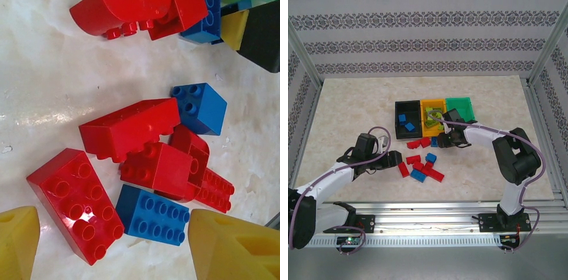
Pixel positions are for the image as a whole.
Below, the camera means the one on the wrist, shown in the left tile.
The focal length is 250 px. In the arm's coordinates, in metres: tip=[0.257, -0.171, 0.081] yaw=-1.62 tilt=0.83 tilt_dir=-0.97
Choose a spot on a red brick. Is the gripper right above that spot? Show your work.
Red brick: pixel (76, 203)
Where the gripper would land: (52, 194)
Offset right in the picture ≈ 0.014 m
Offset up in the picture ≈ -0.006 m
Picture right, in the arm's axes = (cos(yaw), sin(yaw)) = (cos(-1.62), sin(-1.62)) = (-0.049, -0.999)
Picture up, in the arm's axes = (-sin(yaw), cos(yaw)) = (0.999, -0.049)
Move = offset right * picture right + offset up * picture up = 0.014 * (-0.049, -0.999) + (-0.006) * (0.999, -0.049) = (-0.007, -0.014) m
Goal = tip + move = (0.257, -0.171) + (-0.007, -0.014) = (0.250, -0.185) m
Length of the move = sqrt((-0.007)^2 + (-0.014)^2) = 0.016 m
Lined up (within 0.02 m)? 0.016 < 0.02, so yes
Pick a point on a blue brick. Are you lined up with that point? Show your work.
Blue brick: pixel (153, 215)
Where the gripper would land: (52, 194)
Offset right in the picture ≈ 0.079 m
Offset up in the picture ≈ -0.027 m
Picture right, in the arm's axes = (cos(yaw), sin(yaw)) = (cos(-1.62), sin(-1.62)) = (-0.049, -0.999)
Picture up, in the arm's axes = (-sin(yaw), cos(yaw)) = (0.999, -0.049)
Move = offset right * picture right + offset up * picture up = 0.079 * (-0.049, -0.999) + (-0.027) * (0.999, -0.049) = (-0.031, -0.078) m
Goal = tip + move = (0.257, -0.171) + (-0.031, -0.078) = (0.226, -0.249) m
Length of the move = sqrt((-0.031)^2 + (-0.078)^2) = 0.084 m
Lined up (within 0.02 m)? 0.084 >= 0.02, so no
